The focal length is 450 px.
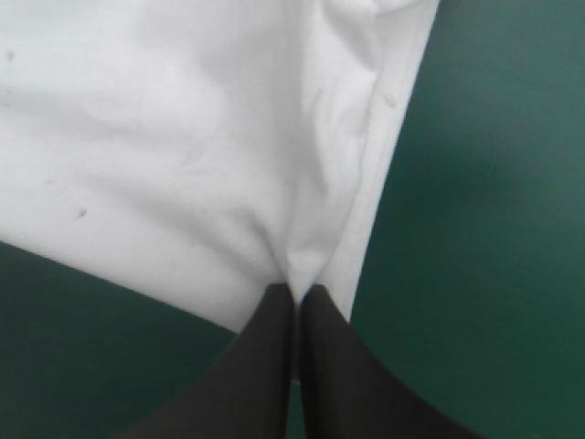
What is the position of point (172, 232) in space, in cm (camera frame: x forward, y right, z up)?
(14.2, -3.7, -1.1)

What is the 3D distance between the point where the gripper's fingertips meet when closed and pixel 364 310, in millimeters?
44

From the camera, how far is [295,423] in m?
0.18

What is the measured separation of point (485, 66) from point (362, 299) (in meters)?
0.08

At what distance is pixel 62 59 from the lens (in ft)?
0.44

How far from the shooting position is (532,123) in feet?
0.42

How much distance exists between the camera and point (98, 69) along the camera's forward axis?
0.441 feet

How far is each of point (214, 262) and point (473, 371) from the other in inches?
3.92

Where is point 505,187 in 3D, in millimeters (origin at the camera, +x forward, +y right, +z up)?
(136, 64, 3)

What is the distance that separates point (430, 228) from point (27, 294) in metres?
0.15

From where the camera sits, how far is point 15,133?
0.469ft

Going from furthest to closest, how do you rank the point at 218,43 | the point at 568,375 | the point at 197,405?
the point at 568,375
the point at 218,43
the point at 197,405

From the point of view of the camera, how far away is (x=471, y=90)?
0.415ft

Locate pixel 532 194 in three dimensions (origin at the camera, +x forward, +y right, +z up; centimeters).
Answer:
(13.5, 7.1, 0.1)

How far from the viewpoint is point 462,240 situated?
144 millimetres

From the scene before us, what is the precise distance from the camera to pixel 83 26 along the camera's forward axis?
131mm

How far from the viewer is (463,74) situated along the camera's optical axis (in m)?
0.12

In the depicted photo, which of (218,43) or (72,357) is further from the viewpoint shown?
(72,357)

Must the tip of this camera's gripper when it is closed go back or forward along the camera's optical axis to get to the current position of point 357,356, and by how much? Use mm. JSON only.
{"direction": "back", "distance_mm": 38}

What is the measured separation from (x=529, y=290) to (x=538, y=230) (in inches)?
0.84

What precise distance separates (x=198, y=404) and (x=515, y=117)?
111 mm

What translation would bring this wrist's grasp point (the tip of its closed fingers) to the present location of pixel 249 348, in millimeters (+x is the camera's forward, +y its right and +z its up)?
(-37, -9, 4)

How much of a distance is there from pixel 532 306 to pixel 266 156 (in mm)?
99

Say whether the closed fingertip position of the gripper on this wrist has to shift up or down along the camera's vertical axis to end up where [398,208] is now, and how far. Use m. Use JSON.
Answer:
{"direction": "up", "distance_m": 0.029}

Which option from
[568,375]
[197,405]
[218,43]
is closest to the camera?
[197,405]

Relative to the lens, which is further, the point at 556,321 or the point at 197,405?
the point at 556,321

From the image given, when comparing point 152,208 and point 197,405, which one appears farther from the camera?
point 152,208
